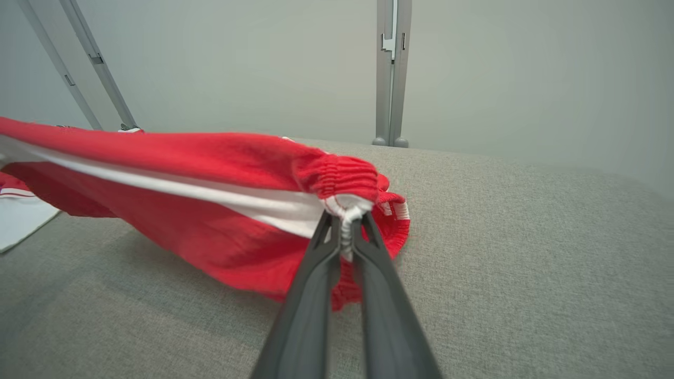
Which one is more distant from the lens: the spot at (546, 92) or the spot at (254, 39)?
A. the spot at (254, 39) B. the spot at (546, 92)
A
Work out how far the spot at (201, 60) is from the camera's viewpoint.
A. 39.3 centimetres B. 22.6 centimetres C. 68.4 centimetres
C
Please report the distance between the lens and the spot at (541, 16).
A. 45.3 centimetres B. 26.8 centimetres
A
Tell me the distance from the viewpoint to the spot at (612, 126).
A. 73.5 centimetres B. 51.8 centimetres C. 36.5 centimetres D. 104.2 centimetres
B
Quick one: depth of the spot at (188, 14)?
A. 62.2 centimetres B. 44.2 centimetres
A
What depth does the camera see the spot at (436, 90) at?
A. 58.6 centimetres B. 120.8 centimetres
A
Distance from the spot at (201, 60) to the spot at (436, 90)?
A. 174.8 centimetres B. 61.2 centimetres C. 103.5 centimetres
B
